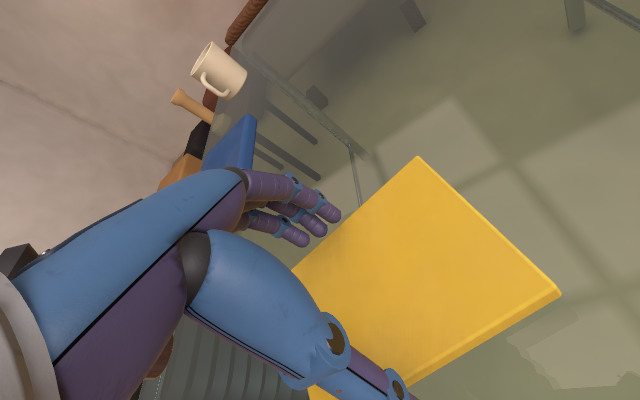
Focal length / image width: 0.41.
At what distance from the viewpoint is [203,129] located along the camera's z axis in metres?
2.96

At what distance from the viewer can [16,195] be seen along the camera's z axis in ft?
9.49

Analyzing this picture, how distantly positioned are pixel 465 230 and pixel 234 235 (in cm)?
12.3

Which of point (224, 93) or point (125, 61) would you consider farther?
point (125, 61)

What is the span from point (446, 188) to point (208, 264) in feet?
0.47

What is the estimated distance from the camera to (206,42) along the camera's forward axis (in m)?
3.06

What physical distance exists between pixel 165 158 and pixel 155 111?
0.89m

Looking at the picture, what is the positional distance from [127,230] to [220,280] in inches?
1.08

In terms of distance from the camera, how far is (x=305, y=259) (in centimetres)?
23.0

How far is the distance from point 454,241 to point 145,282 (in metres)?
0.14

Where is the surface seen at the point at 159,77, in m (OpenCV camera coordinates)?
(-1.928, -1.472, 3.342)

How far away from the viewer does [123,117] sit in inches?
147.63

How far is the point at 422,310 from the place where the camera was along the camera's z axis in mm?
149

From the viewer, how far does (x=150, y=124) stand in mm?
3866

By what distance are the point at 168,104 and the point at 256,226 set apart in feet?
13.58

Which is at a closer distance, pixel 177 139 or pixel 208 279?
pixel 208 279

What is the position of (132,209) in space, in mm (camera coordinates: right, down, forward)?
(-56, 3, 83)

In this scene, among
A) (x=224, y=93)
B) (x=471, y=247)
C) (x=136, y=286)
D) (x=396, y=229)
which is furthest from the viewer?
(x=224, y=93)

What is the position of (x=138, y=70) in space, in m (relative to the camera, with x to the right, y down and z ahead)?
(-2.127, -1.518, 3.260)

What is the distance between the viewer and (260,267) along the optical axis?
0.285 feet

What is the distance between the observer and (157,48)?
10.105 ft

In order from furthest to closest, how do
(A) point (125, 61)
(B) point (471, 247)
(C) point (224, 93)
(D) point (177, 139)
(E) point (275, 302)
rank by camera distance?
(D) point (177, 139) → (A) point (125, 61) → (C) point (224, 93) → (B) point (471, 247) → (E) point (275, 302)

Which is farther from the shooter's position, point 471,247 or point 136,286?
point 471,247
